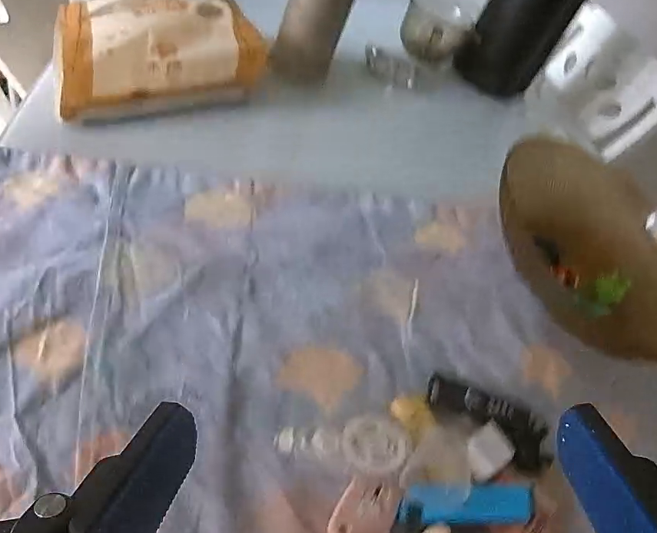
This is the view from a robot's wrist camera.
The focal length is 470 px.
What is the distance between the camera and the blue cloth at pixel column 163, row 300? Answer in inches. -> Somewhere near 12 in.
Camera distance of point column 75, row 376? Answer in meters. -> It's 0.25 m away.
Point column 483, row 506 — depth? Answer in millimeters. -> I'd estimate 239 mm.
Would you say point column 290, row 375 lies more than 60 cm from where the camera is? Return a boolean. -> False
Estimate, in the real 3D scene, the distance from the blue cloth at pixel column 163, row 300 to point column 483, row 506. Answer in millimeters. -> Estimated: 235 mm.
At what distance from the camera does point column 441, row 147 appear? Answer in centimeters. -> The depth is 50 cm.
